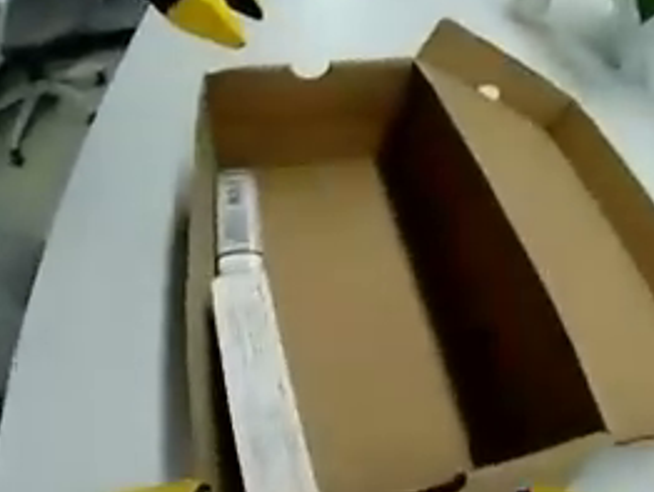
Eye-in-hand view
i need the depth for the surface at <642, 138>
470 millimetres
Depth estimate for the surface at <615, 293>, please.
276 millimetres
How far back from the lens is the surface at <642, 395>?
208 millimetres
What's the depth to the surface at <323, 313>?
313 millimetres
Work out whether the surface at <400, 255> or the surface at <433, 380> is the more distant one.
The surface at <400, 255>
